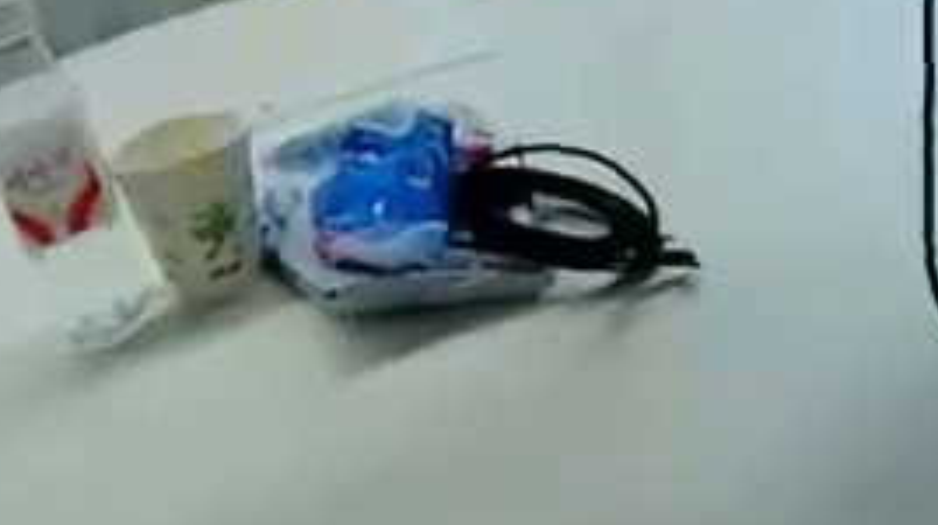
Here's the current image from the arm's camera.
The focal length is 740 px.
Operator: If I'm looking through this camera, how far away is the blue packet?
Robot: approx. 15.3 inches
Operator: If you measured from the camera, would the white round table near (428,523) or the paper cup be closer?
Robot: the white round table
Operator: What's the straight distance from the paper cup near (194,204) over to the blue packet near (376,194)?
Robot: approx. 4.0 inches
Operator: Width across the paper cup, please.
Robot: approx. 2.1 inches
